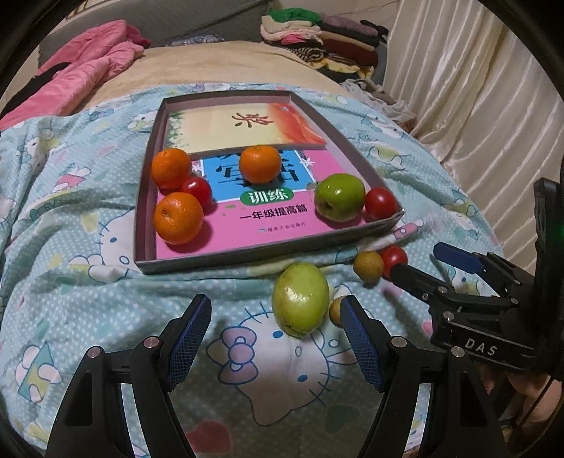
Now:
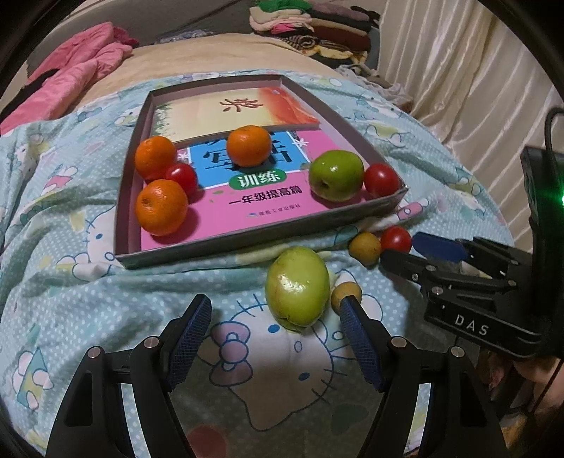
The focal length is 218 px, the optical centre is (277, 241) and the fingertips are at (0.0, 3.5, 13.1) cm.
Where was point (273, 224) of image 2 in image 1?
[282, 242]
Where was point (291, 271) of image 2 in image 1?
[296, 284]
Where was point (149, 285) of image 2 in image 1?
[165, 290]
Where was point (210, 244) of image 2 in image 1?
[225, 256]
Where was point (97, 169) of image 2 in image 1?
[112, 173]
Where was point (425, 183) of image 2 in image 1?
[422, 205]
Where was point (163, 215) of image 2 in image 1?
[182, 226]
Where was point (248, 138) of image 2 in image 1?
[260, 158]
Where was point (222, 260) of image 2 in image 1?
[235, 271]
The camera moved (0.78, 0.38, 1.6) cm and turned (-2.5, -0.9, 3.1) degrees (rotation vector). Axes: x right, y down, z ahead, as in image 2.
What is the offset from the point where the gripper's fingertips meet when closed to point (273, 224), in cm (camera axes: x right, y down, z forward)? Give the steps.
Match in image 1: (282, 242)
Lens distortion: small
With the camera's turn undone = (282, 242) rotated by (2.5, 0.9, -3.1) degrees = (285, 232)
Shift in x = 285 - 273 = 12 px
Pixels from centre = 285 - 277 = 8 px
Depth = (focal length · move right - pixels from centre · move ahead) / shift = (218 · 0.78 - 8 · 1.6) / 12 = (170.04 - 12.8) / 12 = 157.24 / 12 = 13.1 cm
Right of the camera = (x - centre x) · depth / focal length = (273 - 277) · 13.1 / 218 = -0.2 cm
Down from the camera = (y - centre y) · depth / focal length = (224 - 241) · 13.1 / 218 = -1.0 cm
From the fingertips = (right, down, depth) - fingertips = (-0.2, -1.0, 13.1) - (0.0, 3.5, 13.1) = (-0.2, -4.5, 0.0) cm
Would closing now pinch that exact spot? no
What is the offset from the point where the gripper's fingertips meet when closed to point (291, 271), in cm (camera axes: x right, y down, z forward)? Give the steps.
Match in image 1: (296, 284)
Lens distortion: too large to triangulate
Depth ≈ 12.1 cm
Right of the camera = (x - centre x) · depth / focal length = (291 - 277) · 12.1 / 218 = 0.8 cm
Down from the camera = (y - centre y) · depth / focal length = (271 - 241) · 12.1 / 218 = 1.7 cm
From the fingertips = (right, down, depth) - fingertips = (0.8, 1.7, 12.1) - (0.0, 3.5, 13.1) = (0.8, -1.8, -1.0) cm
Would closing now pinch that exact spot? no
